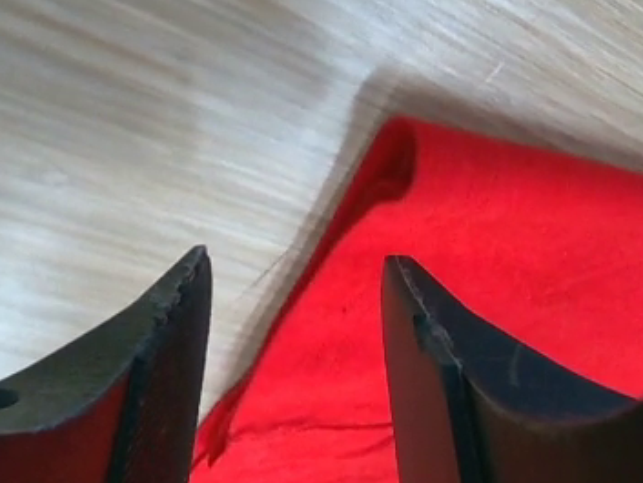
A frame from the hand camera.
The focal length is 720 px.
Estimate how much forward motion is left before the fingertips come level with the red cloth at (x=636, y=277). The fingertips would come level with the red cloth at (x=636, y=277) after a forward move of 38 mm.
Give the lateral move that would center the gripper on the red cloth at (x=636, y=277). The arm's lateral step to align the jaws with the red cloth at (x=636, y=277) is 107 mm right.
